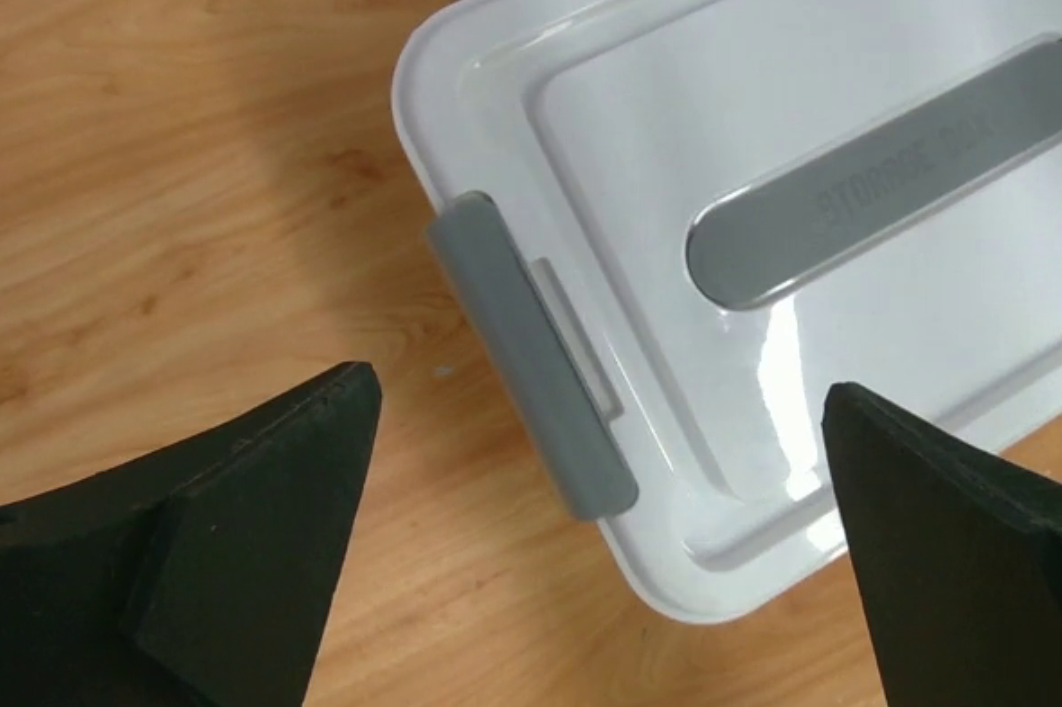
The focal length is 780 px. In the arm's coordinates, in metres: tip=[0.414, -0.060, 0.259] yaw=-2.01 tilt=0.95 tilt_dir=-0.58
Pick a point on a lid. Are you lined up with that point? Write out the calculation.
Lid: at (848, 125)
Where the gripper would land if lowered vertically: (545, 368)
Error right in the image ≈ 0.098 m
Error up in the image ≈ 0.080 m
Image right, in the arm's axes = (cos(yaw), sin(yaw)) = (cos(-2.01), sin(-2.01)) = (-0.425, -0.905)
Image up, in the arm's axes = (-sin(yaw), cos(yaw)) = (0.905, -0.425)
Move = error right × image right + error up × image up = 0.098 × (-0.425, -0.905) + 0.080 × (0.905, -0.425) = (0.031, -0.123) m
New position = tip + move = (0.414, -0.060) + (0.031, -0.123) = (0.445, -0.183) m
Distance to move = √(0.031² + (-0.123)²) = 0.127 m
Lined up (within 0.02 m)? 0.127 ≥ 0.02, so no
